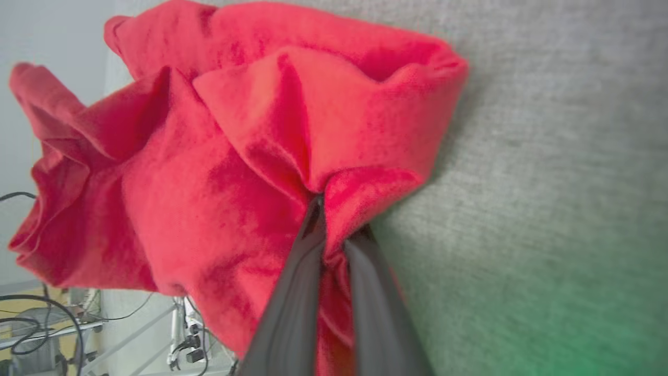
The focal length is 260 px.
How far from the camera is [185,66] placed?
0.142m

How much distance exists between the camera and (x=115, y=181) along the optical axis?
16.6 cm

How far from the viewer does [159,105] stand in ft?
0.503

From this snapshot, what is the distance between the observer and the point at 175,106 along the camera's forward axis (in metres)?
0.144
